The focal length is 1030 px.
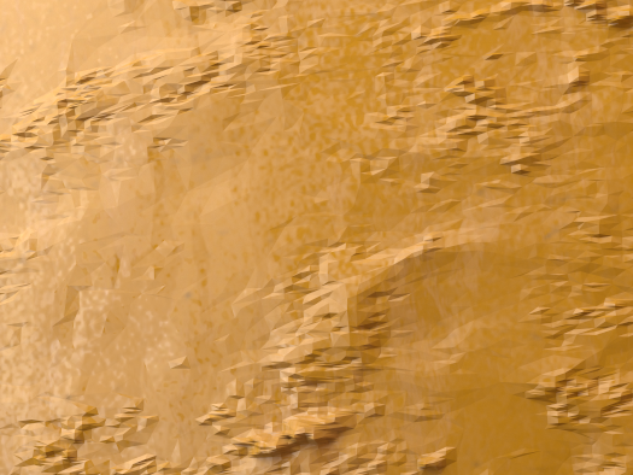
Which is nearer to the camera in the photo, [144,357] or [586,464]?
[586,464]

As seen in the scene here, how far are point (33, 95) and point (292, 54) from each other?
267 millimetres

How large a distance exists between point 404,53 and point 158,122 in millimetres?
252

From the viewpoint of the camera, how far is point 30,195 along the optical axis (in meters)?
1.13

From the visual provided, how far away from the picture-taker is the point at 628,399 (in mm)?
911

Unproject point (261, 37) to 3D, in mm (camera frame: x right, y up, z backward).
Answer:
(-53, 194, -1057)

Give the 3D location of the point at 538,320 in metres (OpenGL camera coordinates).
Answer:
(0.21, -0.08, -0.95)

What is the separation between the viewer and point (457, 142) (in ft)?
3.22

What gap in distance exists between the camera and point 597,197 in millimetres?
936

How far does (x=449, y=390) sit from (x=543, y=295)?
0.13 metres

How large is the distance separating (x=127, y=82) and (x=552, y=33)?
1.38 ft

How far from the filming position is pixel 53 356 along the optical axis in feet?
3.63

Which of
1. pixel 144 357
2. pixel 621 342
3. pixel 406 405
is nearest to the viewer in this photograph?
pixel 621 342

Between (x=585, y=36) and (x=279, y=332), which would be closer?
(x=585, y=36)

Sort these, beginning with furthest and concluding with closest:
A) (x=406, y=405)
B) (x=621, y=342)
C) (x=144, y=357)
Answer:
1. (x=144, y=357)
2. (x=406, y=405)
3. (x=621, y=342)

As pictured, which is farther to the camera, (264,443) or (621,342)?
(264,443)

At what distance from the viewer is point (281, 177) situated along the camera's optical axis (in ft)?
3.42

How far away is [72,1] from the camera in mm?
1124

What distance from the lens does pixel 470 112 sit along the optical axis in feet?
3.22

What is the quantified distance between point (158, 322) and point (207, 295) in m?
0.06

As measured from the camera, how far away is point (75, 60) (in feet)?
3.67

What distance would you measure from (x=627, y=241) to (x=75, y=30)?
59cm

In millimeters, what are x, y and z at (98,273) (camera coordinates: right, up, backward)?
(-206, -36, -1095)
